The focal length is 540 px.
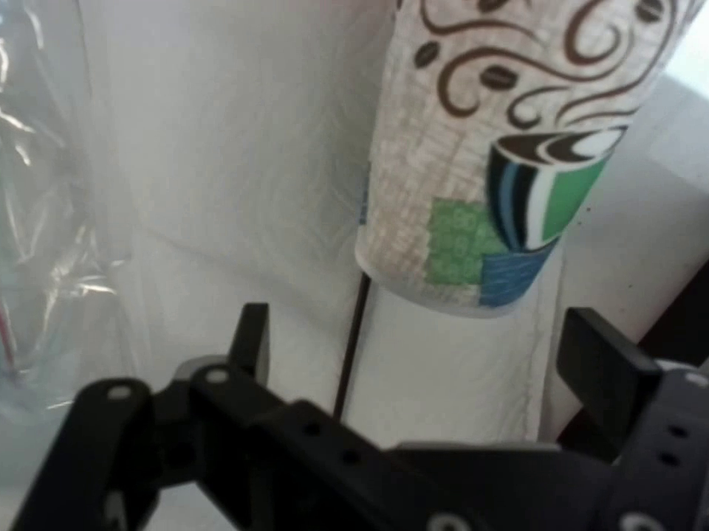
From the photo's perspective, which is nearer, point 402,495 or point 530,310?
point 402,495

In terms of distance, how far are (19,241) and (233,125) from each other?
4.11 inches

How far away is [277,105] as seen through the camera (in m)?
0.205

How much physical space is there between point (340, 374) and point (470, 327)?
6.0 cm

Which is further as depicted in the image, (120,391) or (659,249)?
(659,249)

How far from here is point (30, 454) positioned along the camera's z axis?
0.252 meters

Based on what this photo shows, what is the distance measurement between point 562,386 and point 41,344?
232 millimetres

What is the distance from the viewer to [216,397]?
4.15 inches

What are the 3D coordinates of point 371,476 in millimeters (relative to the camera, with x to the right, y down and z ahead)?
(2, 31, 79)

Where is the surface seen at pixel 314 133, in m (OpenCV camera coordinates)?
(-0.015, -0.051, 0.208)

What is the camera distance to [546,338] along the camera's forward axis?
0.779 ft

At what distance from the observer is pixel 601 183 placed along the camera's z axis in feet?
0.713

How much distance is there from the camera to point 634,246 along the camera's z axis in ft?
0.739

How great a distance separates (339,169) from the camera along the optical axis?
213 mm

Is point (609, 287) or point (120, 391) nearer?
point (120, 391)

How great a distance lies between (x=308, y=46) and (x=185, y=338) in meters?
0.131

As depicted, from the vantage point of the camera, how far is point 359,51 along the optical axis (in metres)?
0.200
